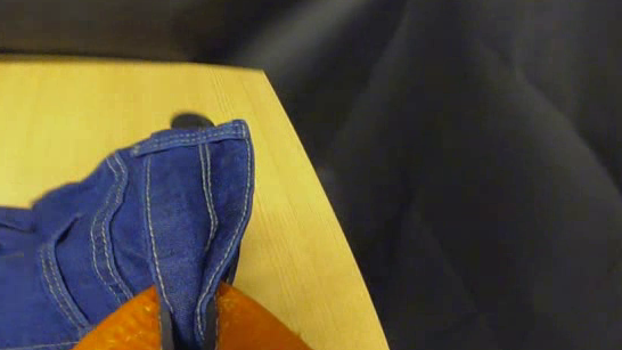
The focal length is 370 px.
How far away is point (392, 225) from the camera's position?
62.2 cm

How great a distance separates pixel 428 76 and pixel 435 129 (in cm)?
9.2

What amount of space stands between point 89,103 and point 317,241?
0.290 m

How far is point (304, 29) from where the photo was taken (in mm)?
495

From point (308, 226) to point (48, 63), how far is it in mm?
372

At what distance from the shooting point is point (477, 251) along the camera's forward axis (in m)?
0.501

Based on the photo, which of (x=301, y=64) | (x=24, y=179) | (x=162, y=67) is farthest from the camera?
(x=301, y=64)

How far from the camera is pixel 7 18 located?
0.272 metres

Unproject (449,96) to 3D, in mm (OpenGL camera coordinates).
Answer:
(221, 124, -525)

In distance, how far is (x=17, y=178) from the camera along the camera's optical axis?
237 millimetres

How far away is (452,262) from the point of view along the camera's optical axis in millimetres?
533

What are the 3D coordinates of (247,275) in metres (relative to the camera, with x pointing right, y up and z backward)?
(-0.048, -0.096, -0.295)

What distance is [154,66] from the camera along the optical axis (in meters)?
0.418

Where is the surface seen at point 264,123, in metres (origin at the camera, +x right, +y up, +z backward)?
(-0.055, 0.070, -0.436)

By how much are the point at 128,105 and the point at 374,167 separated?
43.4 cm

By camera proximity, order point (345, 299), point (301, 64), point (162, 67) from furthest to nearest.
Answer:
1. point (301, 64)
2. point (162, 67)
3. point (345, 299)

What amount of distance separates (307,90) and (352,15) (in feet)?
0.528

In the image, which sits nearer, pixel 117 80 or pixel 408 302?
pixel 117 80

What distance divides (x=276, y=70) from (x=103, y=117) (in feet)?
0.959

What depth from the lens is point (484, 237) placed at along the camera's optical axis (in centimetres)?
49.2

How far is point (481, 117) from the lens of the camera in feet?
1.598

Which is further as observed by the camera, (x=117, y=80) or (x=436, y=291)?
(x=436, y=291)

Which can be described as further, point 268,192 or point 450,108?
point 450,108
